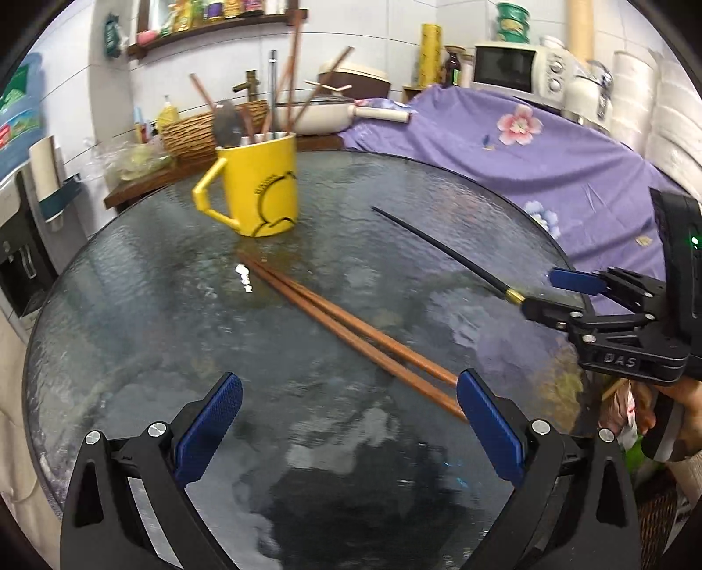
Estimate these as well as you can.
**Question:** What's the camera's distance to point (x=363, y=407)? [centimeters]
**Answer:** 15

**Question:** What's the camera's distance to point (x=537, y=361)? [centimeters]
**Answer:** 16

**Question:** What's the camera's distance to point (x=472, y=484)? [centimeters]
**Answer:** 11

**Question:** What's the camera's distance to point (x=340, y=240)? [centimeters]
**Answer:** 28

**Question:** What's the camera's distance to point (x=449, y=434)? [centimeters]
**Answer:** 13

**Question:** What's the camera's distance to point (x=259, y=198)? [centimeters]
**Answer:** 25

